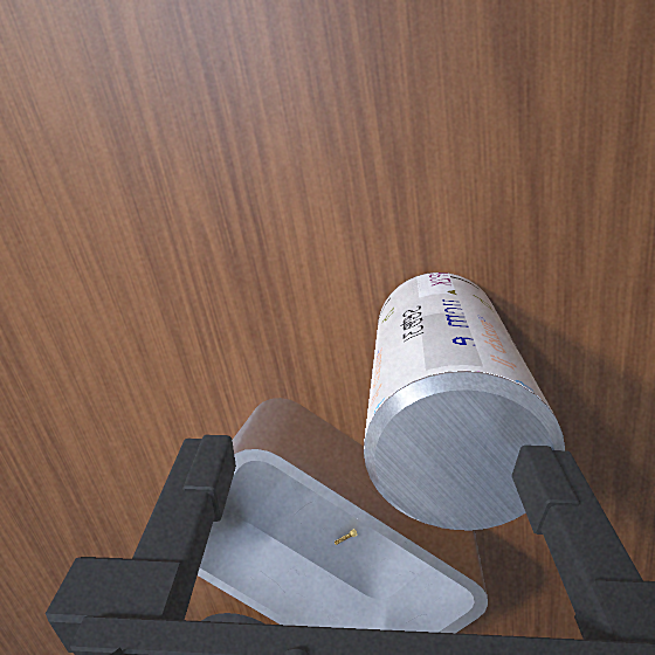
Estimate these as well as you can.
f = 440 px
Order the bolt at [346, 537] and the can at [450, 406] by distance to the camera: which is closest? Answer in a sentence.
In the comparison between the bolt at [346, 537] and the can at [450, 406], the closer to the camera is the can.
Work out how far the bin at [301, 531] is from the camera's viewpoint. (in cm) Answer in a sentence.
Looking through the camera, the bin at [301, 531] is about 33.5 cm away.
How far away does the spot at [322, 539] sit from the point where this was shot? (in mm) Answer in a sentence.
The camera sees the spot at [322, 539] at a depth of 335 mm.
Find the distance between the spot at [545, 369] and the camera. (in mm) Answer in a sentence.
The spot at [545, 369] appears at a camera distance of 258 mm.
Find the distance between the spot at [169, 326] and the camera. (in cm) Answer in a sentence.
Measured from the camera, the spot at [169, 326] is 28.5 cm away.
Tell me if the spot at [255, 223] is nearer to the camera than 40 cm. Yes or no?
yes
